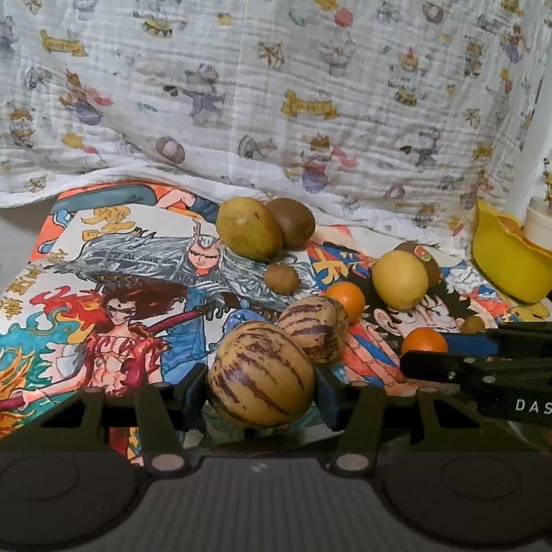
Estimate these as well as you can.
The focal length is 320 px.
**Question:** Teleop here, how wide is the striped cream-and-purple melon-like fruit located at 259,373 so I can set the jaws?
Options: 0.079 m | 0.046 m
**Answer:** 0.046 m

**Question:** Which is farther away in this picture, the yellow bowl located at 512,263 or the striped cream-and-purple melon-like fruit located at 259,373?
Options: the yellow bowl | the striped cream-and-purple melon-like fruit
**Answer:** the yellow bowl

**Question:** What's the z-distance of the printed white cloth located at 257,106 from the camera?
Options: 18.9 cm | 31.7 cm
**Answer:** 31.7 cm

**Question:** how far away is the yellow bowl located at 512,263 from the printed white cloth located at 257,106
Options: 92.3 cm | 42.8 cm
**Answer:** 42.8 cm

